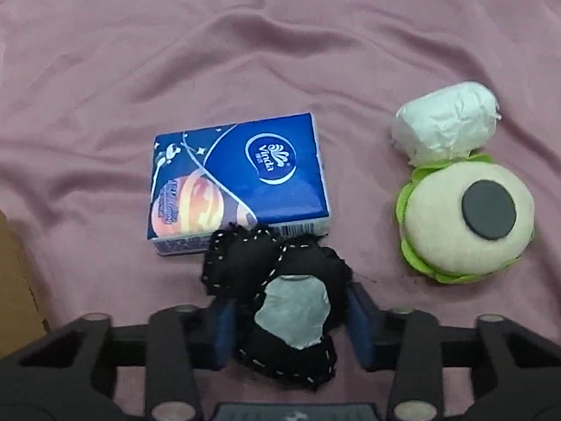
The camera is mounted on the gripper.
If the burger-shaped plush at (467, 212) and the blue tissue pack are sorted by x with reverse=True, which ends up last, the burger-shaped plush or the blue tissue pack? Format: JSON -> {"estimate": "the blue tissue pack"}
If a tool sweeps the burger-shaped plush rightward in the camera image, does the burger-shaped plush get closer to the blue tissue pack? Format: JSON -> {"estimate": "no"}
